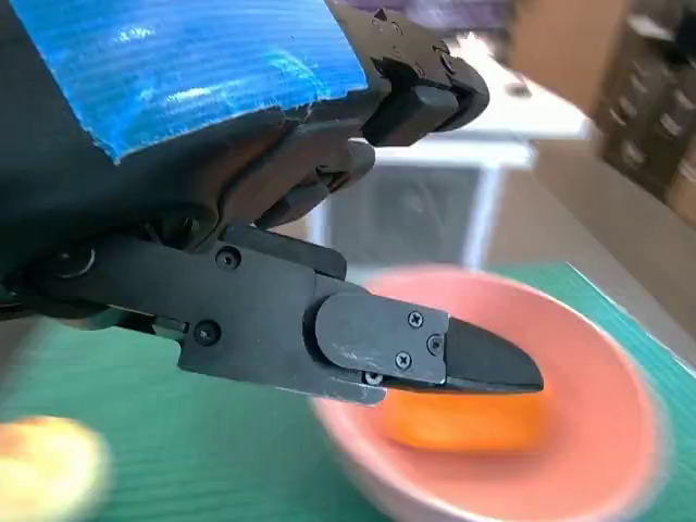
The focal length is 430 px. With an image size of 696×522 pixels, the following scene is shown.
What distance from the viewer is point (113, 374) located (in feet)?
1.167

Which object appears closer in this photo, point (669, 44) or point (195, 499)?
point (195, 499)

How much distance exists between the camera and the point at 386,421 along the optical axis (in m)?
0.287

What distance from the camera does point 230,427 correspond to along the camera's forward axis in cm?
31.6

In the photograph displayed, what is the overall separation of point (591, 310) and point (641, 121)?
2.370 m

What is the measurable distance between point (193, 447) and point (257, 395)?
0.060 meters

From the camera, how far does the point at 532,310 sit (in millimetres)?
325

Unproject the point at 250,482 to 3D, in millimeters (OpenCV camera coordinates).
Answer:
(-64, 145, 282)

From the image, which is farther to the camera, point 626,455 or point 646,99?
point 646,99

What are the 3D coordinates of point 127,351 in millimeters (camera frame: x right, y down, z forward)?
(-195, 78, 378)

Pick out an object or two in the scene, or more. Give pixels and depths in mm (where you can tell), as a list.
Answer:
- bread [467,419]
- bowl [609,380]: 268 mm

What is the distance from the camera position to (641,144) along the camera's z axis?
2260 millimetres

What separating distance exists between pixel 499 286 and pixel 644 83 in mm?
2555

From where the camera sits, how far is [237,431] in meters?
0.314

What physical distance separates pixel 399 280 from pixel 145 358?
0.761 feet

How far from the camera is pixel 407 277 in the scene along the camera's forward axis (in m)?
0.336

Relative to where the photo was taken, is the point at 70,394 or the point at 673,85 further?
the point at 673,85

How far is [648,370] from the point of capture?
37.7cm
